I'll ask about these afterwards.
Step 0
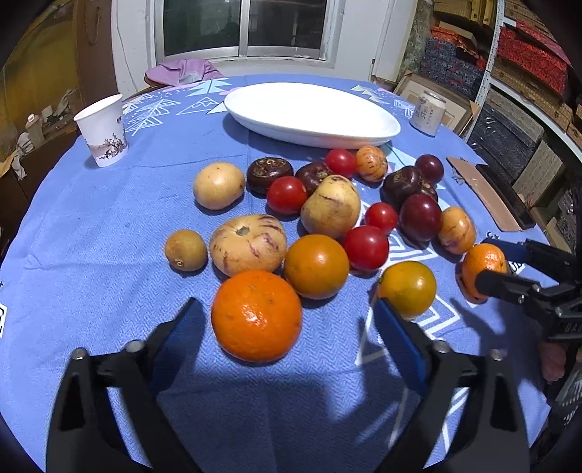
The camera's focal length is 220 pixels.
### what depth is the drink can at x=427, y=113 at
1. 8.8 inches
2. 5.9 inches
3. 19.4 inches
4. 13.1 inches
4

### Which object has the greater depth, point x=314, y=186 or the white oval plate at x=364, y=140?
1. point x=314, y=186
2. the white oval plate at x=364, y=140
2

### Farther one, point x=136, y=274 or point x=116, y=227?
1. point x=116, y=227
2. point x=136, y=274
1

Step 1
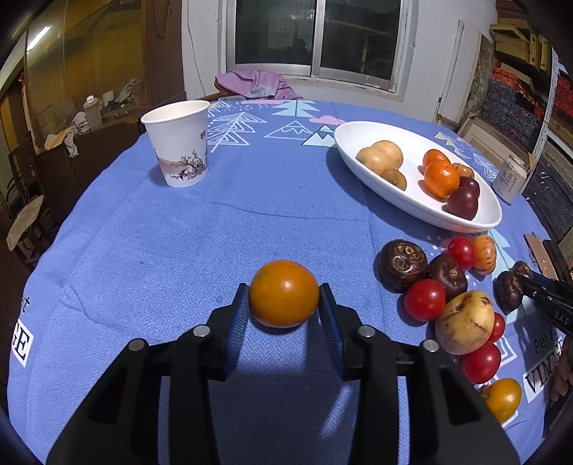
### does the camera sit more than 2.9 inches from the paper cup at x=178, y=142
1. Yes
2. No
1

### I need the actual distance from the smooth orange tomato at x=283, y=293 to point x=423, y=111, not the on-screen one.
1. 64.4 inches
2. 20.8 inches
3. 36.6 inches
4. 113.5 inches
1

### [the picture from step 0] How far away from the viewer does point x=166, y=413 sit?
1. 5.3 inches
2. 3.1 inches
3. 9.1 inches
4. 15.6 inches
2

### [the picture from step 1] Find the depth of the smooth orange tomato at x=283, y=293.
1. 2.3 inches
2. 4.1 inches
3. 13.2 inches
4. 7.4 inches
2

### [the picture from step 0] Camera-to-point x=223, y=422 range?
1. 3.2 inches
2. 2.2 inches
1

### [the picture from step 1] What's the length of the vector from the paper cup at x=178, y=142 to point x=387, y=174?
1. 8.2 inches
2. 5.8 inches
1

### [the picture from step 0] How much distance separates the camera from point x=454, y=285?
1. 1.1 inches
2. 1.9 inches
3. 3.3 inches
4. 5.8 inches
4

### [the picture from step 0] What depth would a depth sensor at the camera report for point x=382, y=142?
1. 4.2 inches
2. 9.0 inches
2

